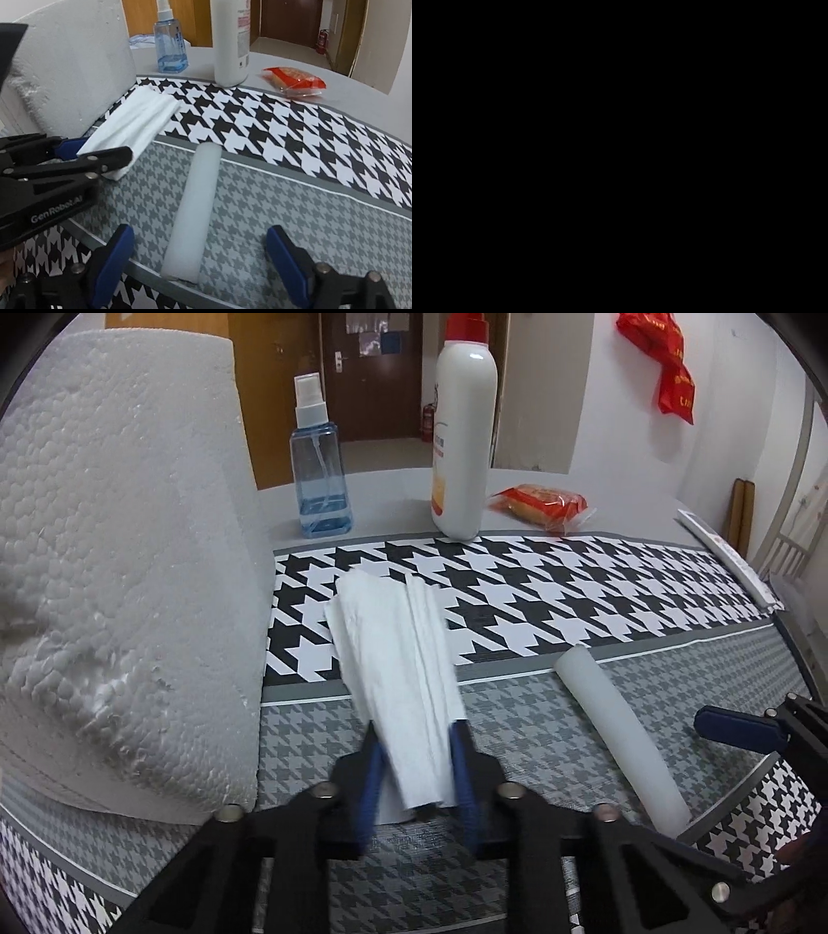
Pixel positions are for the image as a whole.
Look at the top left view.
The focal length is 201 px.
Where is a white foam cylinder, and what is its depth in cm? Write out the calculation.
Position in the image: (196, 205)
Edge pixels: (178, 208), (211, 214)
Apparent span = sqrt((211 - 178)**2 + (214 - 208)**2) = 34 px
Actual span ~ 2.2 cm
Distance = focal length * actual span / apparent span = 201 * 2.2 / 34 = 13.0 cm
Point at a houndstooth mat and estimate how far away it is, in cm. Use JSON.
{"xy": [314, 199], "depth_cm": 13.7}
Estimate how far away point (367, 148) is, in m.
0.165
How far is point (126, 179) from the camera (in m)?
0.163
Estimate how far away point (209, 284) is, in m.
0.109
